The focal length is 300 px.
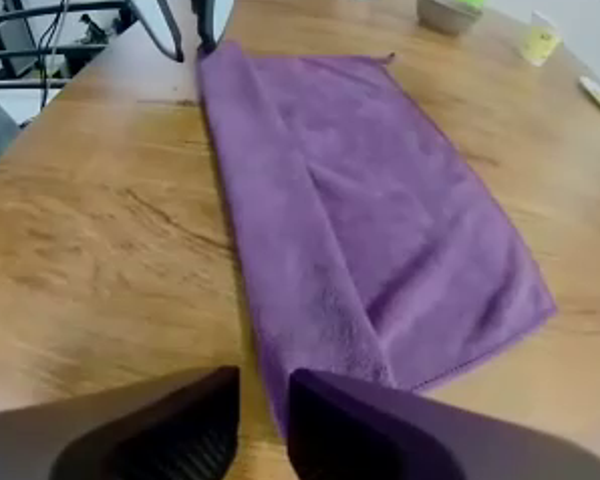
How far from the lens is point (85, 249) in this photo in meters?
0.142

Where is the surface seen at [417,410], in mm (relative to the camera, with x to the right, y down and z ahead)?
(32, 46, 75)

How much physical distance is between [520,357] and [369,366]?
9.6 centimetres

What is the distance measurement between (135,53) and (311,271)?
0.285 m

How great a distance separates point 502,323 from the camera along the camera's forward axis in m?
0.159

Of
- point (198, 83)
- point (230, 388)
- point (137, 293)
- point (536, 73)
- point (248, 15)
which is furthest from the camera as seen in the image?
point (536, 73)

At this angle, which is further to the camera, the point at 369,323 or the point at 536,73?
the point at 536,73

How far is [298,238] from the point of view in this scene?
0.534ft

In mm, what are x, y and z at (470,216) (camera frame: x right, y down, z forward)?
(118, -15, 198)

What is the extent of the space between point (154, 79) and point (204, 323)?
0.721 feet

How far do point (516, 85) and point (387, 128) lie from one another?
0.947ft

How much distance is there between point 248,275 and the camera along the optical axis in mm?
148

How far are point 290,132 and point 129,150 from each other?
11.5cm

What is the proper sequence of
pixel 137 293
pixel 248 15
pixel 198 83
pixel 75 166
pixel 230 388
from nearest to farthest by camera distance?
pixel 230 388, pixel 137 293, pixel 75 166, pixel 198 83, pixel 248 15

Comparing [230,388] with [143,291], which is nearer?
[230,388]

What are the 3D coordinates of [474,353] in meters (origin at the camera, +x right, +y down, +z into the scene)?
(0.092, 0.060, 0.147)

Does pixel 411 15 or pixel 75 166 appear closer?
pixel 75 166

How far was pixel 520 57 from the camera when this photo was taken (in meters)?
0.440

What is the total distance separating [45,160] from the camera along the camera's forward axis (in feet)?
0.546

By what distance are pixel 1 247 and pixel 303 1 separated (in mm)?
490

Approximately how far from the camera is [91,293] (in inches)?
5.16

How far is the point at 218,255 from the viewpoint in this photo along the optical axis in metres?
0.155

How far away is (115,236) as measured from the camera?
14.9cm
